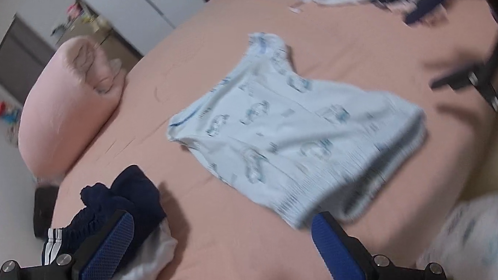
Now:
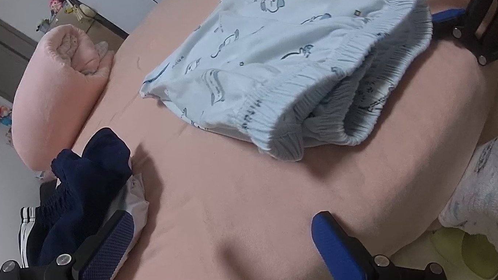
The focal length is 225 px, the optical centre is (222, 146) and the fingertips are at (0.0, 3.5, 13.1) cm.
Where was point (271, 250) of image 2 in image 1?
out of view
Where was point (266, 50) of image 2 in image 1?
[294, 140]
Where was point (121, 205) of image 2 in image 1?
[154, 243]
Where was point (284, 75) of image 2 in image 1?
[311, 177]
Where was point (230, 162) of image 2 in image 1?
[254, 218]
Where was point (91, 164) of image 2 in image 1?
[128, 203]
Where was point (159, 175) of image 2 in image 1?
[185, 217]
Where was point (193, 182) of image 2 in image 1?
[220, 230]
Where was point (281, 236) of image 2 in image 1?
[292, 276]
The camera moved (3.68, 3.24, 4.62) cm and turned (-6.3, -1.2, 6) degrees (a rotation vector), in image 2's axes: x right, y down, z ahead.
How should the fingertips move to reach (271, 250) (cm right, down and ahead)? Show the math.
Match in image 1: out of view, so can't triangulate
Estimated depth ≈ 12.5 cm
Right of the camera ≈ 3.0 cm
Down from the camera ≈ 6.4 cm
From the fingertips = (right, down, depth) - fingertips = (3.0, 6.4, 12.5) - (0.0, 3.5, 13.1) = (3.0, 2.9, -0.6) cm
Would closing now pinch that exact spot? no
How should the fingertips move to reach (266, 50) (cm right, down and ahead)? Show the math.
Match in image 1: (294, 140)
Lens distortion: too large to triangulate
Estimated depth ≈ 14.8 cm
Right of the camera ≈ 3.1 cm
Down from the camera ≈ -6.8 cm
From the fingertips = (right, down, depth) - fingertips = (3.1, -6.8, 14.8) - (0.0, 3.5, 13.1) = (3.1, -10.3, 1.7) cm
Would closing now pinch that exact spot? no
